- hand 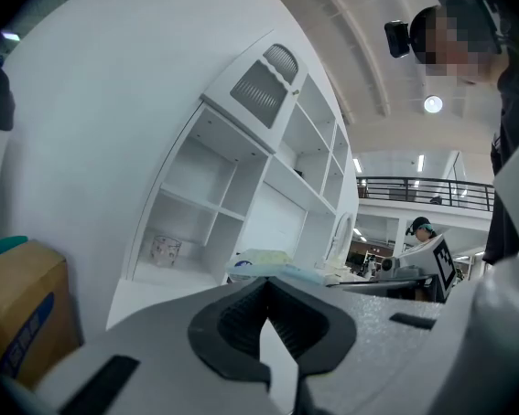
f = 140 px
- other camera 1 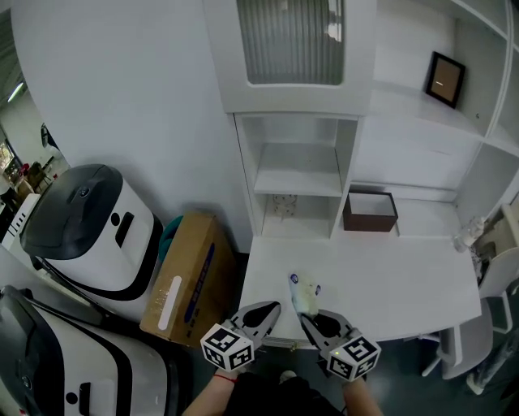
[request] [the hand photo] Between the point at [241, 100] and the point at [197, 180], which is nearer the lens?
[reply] The point at [241, 100].
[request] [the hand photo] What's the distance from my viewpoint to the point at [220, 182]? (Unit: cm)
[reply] 62.9 cm.
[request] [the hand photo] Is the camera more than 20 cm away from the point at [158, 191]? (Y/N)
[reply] Y.
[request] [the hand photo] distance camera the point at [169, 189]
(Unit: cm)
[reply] 29.8 cm.
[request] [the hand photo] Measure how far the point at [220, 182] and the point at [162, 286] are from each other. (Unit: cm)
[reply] 47.4 cm.
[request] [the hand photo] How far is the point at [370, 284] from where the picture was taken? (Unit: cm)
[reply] 10.1 cm.
